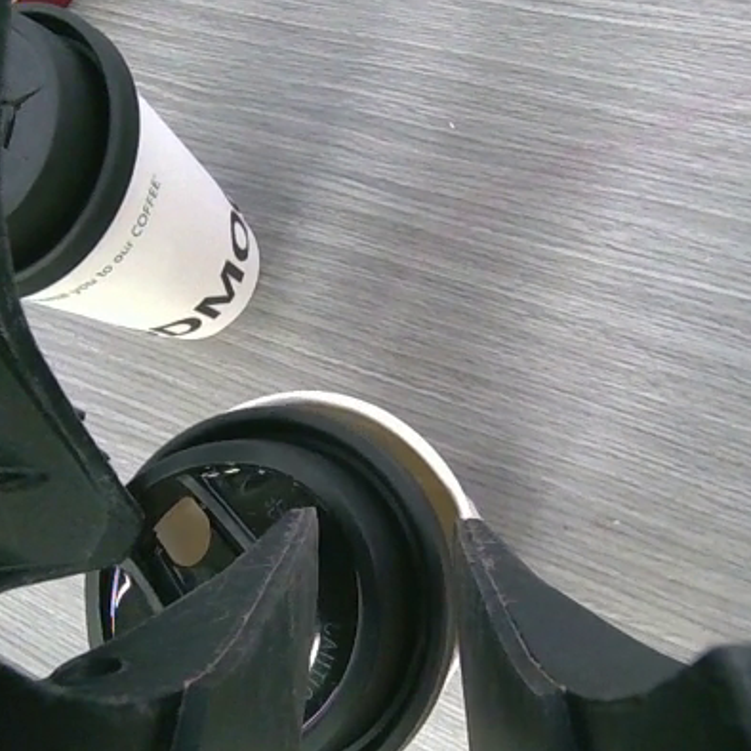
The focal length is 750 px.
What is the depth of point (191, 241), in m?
0.257
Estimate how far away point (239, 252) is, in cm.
29.2
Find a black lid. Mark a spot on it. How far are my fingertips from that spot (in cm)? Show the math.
Where the fingertips would meet: at (381, 539), depth ~ 14.9 cm
Black lid: at (52, 98), depth ~ 19.9 cm
Forward = object depth - fingertip depth = 19.9 - 14.9 = 5.0 cm
Right of the fingertips ~ -8.9 cm
Down from the fingertips ~ -11.2 cm
Distance = sqrt(forward**2 + right**2 + down**2) = sqrt(5.0**2 + (-8.9)**2 + (-11.2)**2) = 15.2 cm
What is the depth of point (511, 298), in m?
0.282
